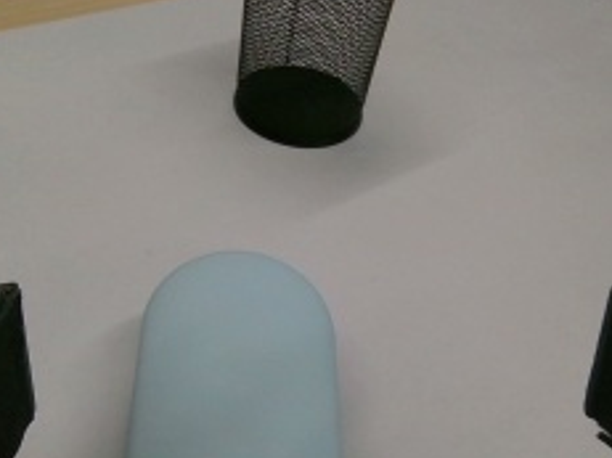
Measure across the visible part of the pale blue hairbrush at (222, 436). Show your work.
True size ≈ 7.0 cm
Endpoints: (128, 436), (340, 436)
Size in the image = 340 − 128 = 212 px
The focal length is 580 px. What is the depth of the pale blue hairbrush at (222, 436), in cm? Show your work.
Distance from the camera = focal length × true size / size in the image = 580 × 7.0 / 212 = 19.2 cm
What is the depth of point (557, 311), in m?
0.291
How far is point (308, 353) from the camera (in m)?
0.211
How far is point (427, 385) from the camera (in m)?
0.255
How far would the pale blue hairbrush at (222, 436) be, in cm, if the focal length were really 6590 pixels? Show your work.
Distance from the camera = focal length × true size / size in the image = 6590 × 7.0 / 212 = 217.6 cm
